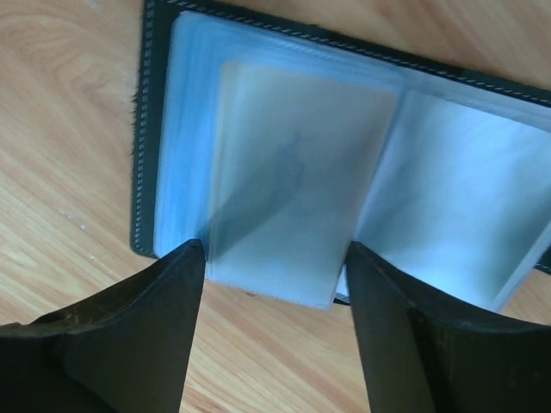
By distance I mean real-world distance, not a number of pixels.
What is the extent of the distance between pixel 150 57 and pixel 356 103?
7.0cm

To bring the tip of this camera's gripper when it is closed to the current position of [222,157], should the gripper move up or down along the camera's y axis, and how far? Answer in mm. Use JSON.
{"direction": "up", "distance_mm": 35}

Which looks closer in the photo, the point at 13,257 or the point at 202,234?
the point at 202,234

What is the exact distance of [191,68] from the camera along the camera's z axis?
122 mm

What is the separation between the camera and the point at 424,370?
0.227ft

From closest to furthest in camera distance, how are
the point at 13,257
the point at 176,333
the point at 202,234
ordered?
the point at 176,333, the point at 202,234, the point at 13,257

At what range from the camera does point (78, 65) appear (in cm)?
12.9

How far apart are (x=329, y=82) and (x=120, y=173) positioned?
0.089 metres

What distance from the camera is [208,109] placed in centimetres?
12.7

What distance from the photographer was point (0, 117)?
141mm

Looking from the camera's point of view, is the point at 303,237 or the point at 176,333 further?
the point at 303,237

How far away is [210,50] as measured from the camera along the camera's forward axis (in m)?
0.118

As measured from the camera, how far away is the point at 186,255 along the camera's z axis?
0.403ft

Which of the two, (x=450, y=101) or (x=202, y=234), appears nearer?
(x=450, y=101)

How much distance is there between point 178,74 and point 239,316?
0.111m

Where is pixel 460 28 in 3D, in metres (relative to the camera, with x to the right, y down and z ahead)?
(0.057, -0.055, 0.113)

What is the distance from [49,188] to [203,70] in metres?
0.086

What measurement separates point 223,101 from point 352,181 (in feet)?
0.170

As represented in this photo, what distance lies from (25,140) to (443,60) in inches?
6.16

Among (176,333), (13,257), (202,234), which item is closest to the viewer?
(176,333)

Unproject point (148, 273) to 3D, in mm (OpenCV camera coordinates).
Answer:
(-36, 19, 106)

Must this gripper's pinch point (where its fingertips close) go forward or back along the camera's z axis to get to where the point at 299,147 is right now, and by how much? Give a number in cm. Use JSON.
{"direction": "back", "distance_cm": 2.3}

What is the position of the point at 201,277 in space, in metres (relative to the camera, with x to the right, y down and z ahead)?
(-0.028, 0.026, 0.137)

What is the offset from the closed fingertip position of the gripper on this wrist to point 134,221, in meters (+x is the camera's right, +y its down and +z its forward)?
(-0.053, -0.011, 0.005)

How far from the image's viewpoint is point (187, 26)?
116 mm

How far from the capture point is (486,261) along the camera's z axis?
5.46 inches

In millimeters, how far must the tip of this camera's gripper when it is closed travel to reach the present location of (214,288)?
37
